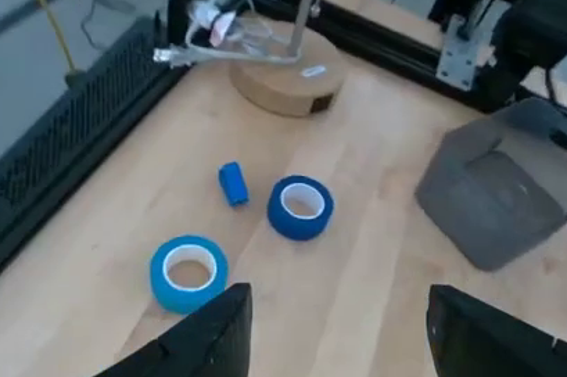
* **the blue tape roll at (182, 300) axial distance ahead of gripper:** 0.211 meters
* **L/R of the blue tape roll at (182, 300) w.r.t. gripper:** left
